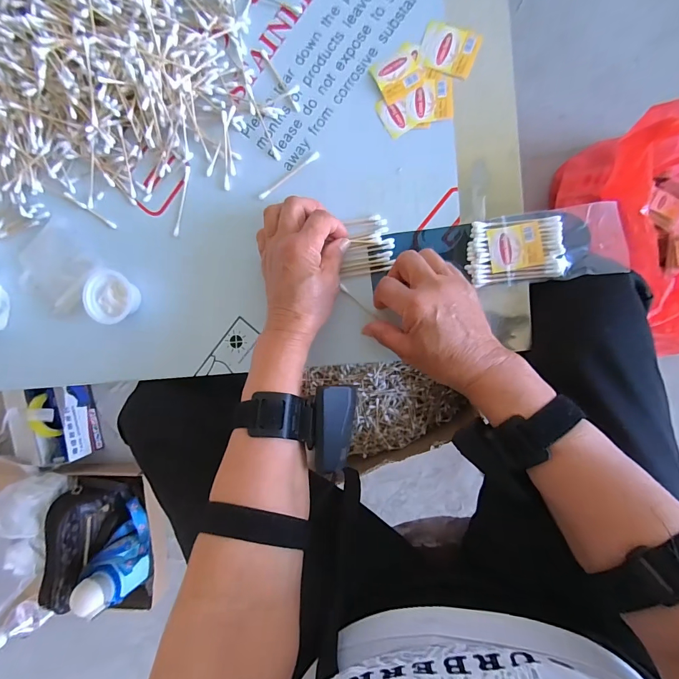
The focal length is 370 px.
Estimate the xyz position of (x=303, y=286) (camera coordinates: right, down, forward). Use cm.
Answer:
(-3.0, -4.5, 31.2)

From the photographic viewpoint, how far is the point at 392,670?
191 mm

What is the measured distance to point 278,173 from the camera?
37.5 centimetres

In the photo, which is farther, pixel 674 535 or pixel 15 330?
pixel 15 330

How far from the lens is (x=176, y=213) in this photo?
15.46 inches

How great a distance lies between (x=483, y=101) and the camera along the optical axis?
34.3 cm

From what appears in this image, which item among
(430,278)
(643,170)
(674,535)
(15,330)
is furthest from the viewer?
(643,170)

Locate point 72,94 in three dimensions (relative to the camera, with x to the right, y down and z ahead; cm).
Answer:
(-25.7, -23.5, 35.4)

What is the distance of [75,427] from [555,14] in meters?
1.362

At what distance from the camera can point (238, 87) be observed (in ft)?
1.230

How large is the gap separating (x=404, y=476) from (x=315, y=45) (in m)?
0.771

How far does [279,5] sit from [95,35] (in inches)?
7.04

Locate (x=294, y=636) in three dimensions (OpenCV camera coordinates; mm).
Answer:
(-31, 205, 254)

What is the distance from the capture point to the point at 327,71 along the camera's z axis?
364mm

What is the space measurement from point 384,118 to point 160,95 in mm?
217

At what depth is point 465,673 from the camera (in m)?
0.184

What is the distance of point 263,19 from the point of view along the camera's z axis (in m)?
0.369

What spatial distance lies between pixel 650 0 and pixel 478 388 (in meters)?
0.951

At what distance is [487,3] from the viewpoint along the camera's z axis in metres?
0.338

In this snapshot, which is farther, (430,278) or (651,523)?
(430,278)

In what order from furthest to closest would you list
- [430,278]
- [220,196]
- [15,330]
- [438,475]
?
[438,475], [15,330], [220,196], [430,278]

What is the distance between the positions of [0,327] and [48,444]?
58.1cm

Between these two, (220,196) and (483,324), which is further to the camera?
(220,196)
